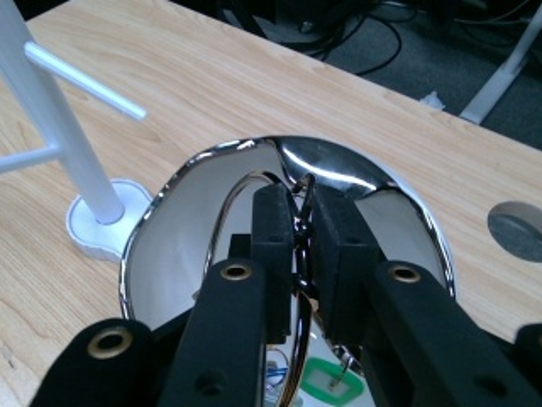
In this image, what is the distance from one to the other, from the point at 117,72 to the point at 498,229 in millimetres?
370

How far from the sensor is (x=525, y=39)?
4.049 feet

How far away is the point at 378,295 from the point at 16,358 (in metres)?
0.234

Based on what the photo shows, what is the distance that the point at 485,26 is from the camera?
5.109 ft

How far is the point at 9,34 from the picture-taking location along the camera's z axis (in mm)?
147

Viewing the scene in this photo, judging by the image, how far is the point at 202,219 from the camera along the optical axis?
0.181m

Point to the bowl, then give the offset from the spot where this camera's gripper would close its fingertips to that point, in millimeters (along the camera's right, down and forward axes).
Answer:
(165, 229), offset (-57, 6, 56)

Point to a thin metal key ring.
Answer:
(302, 236)

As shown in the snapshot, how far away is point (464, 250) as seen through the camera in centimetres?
24.9

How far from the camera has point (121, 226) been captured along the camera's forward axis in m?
0.249

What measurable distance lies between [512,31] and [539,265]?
5.586 ft

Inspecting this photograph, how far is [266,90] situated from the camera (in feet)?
1.146

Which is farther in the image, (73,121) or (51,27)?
(51,27)

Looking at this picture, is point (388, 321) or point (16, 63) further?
point (16, 63)

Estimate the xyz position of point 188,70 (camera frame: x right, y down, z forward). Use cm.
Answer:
(-8.3, -13.4, 37.1)

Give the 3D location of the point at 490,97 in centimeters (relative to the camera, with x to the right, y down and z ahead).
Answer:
(75.1, -36.3, 125.7)

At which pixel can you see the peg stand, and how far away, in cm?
[55, 109], 17.6 cm

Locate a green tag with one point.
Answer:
(329, 379)

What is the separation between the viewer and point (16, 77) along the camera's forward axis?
0.518ft

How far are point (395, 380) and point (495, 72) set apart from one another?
163.8cm

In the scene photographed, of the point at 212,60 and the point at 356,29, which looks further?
the point at 356,29
